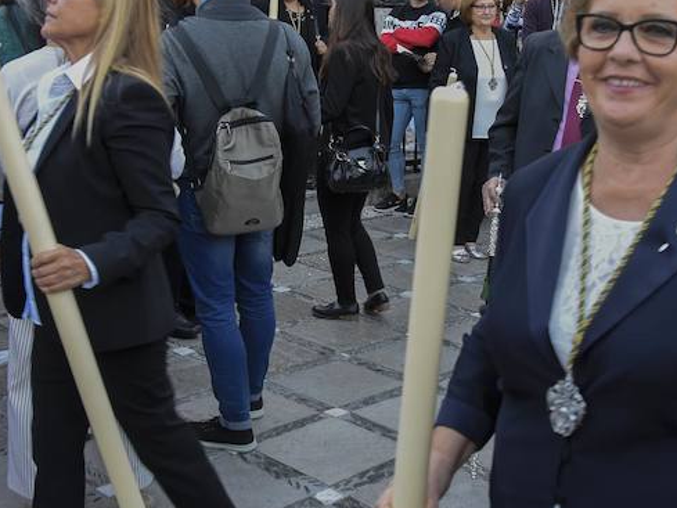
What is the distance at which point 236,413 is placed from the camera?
14.1ft

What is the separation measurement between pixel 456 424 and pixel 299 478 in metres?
2.21

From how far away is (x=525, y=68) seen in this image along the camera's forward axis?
4.52 m

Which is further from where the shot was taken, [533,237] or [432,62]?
[432,62]

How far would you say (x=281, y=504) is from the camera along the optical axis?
12.7 ft

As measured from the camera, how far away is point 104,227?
9.26ft

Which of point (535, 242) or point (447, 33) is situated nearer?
point (535, 242)

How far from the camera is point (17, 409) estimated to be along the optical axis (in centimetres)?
370

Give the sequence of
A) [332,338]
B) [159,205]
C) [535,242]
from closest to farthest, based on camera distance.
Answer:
[535,242]
[159,205]
[332,338]

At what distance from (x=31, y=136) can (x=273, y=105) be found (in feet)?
4.84

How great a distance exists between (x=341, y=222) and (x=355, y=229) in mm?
109

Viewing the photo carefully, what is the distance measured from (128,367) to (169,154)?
1.84 feet

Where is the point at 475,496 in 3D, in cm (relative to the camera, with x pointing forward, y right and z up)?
(396, 49, -86)

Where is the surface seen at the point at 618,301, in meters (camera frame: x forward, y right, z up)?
(1.65, 0.42, -0.07)

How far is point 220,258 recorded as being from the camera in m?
4.21

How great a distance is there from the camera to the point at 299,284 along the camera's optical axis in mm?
6711

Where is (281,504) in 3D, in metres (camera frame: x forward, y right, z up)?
(3.88, -0.20, -0.87)

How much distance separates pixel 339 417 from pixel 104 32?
228cm

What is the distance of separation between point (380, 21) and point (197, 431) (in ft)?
42.3

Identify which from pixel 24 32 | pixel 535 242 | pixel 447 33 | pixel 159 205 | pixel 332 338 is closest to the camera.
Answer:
pixel 535 242

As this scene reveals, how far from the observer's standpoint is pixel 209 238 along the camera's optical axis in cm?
420

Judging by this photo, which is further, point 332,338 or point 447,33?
point 447,33

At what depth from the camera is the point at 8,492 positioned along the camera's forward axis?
3978mm
